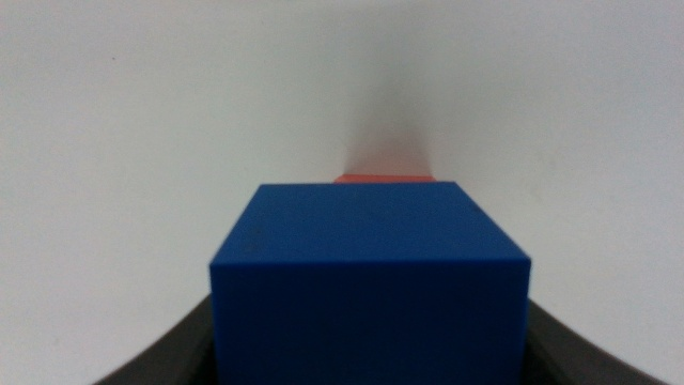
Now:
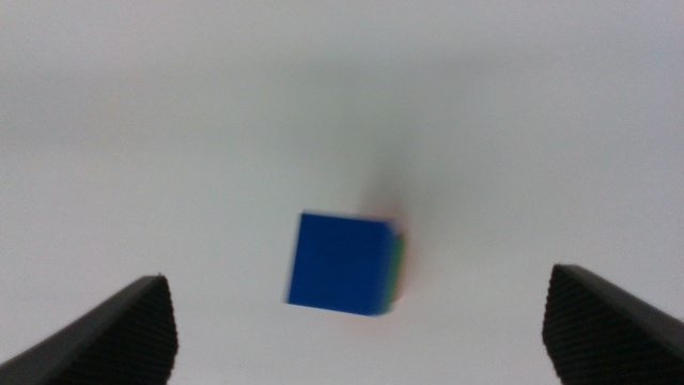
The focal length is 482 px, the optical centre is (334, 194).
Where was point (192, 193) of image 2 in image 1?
[79, 140]
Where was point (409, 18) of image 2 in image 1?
out of view
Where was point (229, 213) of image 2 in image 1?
[147, 164]
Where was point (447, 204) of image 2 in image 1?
[491, 102]
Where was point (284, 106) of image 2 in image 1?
out of view
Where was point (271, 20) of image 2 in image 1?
out of view
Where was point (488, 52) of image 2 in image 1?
out of view
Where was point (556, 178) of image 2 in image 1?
[653, 36]
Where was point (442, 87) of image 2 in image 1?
out of view
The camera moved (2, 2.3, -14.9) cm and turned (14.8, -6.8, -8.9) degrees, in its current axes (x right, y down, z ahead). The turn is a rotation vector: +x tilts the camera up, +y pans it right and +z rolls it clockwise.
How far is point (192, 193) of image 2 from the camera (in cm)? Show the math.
Same point in image 1: (79, 140)
Lens distortion: small
With the camera's turn undone = (79, 140) rotated by (-14.8, 6.8, 8.9) degrees = (150, 232)
Disparity in x = 150 − 192 = -42 px
Pixels from centre = 150 − 334 = -184 px
Depth = (focal length × move right − pixels from centre × move ahead) / disparity = (482 × 2 − (-184) × (-14.9)) / (-42) = (964 − 2741.6) / (-42) = -1777.6 / (-42) = 42.3 cm
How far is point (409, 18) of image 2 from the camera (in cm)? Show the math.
Same point in image 1: out of view, so can't triangulate
Depth by eye ≈ 43.0 cm
